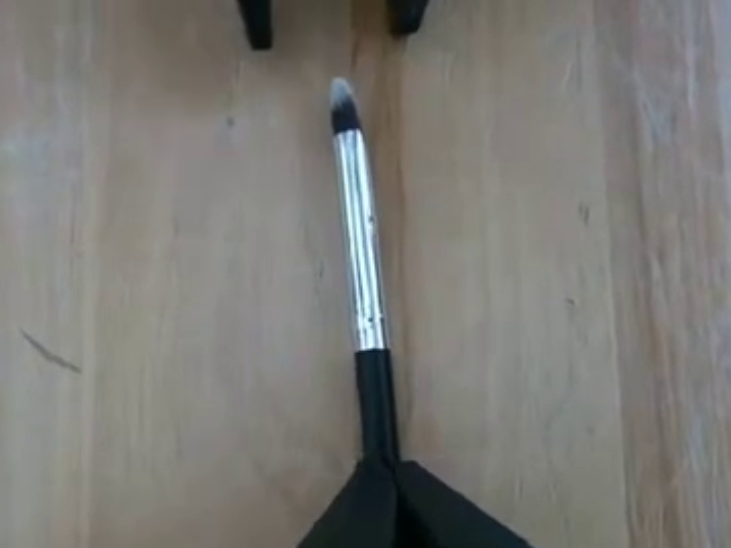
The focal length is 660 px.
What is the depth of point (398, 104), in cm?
11.6
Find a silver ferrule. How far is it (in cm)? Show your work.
Location: (351, 149)
Opposite edges: (350, 130), (373, 349)
Apparent size = √((373 - 350)² + (349 - 130)²) = 220 px
Physical size ≈ 3.7 cm
Depth = focal length · physical size / apparent size = 660 · 3.7 / 220 = 11.1 cm
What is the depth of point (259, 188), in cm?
11.5
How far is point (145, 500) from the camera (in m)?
0.111
